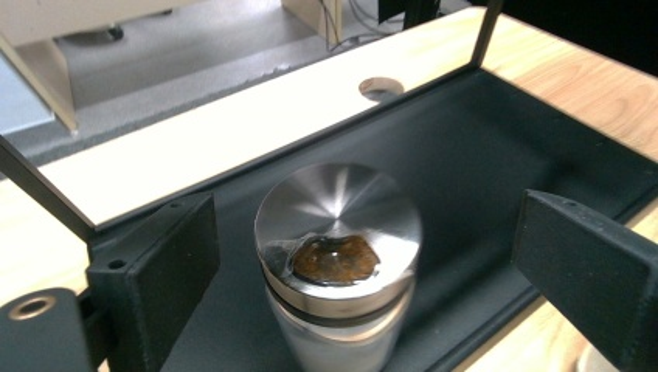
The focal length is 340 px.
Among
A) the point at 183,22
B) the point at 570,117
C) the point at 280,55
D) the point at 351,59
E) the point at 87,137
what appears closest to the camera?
the point at 570,117

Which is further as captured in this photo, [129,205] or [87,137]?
[87,137]

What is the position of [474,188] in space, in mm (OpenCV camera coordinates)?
(138, 2, 320)

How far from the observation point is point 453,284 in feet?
0.853

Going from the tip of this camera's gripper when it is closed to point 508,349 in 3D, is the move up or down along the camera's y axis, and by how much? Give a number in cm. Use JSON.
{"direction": "down", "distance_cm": 10.7}

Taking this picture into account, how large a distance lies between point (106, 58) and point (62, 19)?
603 millimetres

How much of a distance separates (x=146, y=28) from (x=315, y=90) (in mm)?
2157

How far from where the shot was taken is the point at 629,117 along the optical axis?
401 millimetres

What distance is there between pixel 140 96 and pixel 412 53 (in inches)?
58.13

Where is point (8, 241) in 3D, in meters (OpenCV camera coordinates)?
(-0.297, 0.051, 0.310)

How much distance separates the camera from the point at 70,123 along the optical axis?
1.420 m

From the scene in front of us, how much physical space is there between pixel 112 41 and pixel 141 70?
1.596ft

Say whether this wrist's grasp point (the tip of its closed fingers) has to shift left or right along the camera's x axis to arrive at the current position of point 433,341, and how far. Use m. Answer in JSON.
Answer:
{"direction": "right", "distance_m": 0.063}

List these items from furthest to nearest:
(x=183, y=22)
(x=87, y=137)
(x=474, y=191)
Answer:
(x=183, y=22)
(x=87, y=137)
(x=474, y=191)

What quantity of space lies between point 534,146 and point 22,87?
175.4 cm

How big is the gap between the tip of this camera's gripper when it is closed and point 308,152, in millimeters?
257

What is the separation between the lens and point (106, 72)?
68.27 inches

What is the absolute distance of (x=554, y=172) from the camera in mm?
329

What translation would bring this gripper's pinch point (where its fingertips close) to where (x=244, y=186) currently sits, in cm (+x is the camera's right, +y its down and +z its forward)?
(-9.6, -0.7, 22.8)

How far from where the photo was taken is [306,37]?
6.263 feet

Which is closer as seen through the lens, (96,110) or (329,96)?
(329,96)

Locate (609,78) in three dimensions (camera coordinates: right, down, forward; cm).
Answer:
(38.4, -14.9, 45.9)

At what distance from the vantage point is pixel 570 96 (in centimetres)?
43.4

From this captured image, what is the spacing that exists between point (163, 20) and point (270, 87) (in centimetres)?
217.7

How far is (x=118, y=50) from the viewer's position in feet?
6.243

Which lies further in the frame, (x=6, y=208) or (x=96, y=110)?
(x=96, y=110)

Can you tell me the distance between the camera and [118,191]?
1.124 feet
